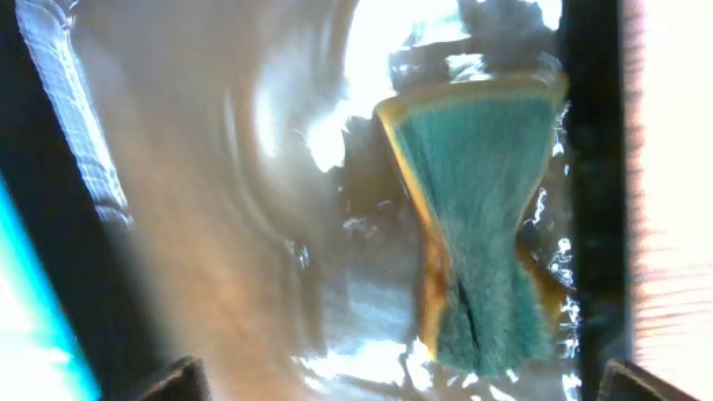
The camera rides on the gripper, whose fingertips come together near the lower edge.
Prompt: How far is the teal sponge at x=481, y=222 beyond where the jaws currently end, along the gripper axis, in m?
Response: 0.060 m ahead.

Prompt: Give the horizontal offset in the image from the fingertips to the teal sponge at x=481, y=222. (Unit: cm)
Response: About 2.6 cm right.

